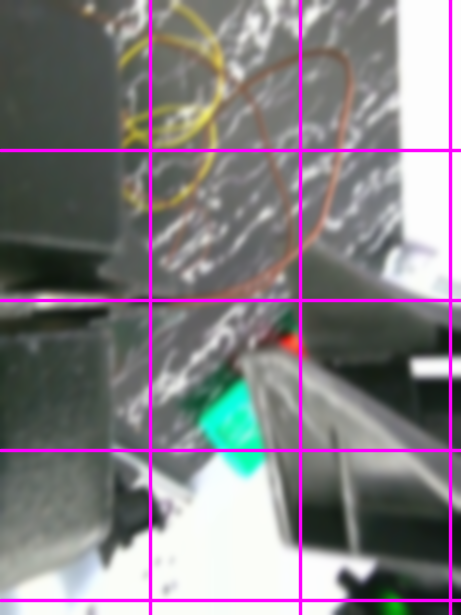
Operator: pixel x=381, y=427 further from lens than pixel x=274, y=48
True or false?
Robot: False
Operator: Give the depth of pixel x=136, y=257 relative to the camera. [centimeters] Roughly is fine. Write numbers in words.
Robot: Nine centimetres
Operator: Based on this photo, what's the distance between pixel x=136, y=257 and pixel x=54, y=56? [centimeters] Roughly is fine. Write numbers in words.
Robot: Six centimetres
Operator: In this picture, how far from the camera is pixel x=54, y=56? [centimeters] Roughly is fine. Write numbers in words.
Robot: Three centimetres
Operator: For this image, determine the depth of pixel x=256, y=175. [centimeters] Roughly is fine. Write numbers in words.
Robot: Fifty-two centimetres
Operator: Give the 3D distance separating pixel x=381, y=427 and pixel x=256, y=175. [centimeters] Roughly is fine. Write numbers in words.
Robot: Forty-seven centimetres
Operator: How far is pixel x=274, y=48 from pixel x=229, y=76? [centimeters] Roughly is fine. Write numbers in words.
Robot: Eight centimetres
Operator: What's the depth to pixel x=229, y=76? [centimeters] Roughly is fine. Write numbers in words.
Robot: Forty-two centimetres
